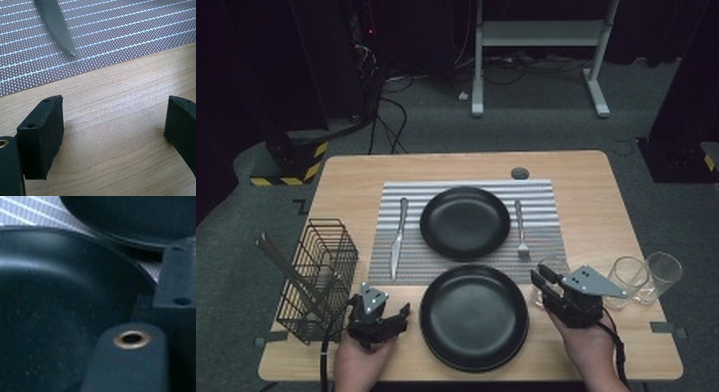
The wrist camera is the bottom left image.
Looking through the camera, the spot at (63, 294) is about 24.5cm away.
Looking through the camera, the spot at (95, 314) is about 23.0cm away.
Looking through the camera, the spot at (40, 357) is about 22.2cm away.
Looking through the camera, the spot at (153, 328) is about 7.6cm away.
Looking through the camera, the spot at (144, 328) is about 7.6cm away.
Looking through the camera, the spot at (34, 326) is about 23.6cm away.
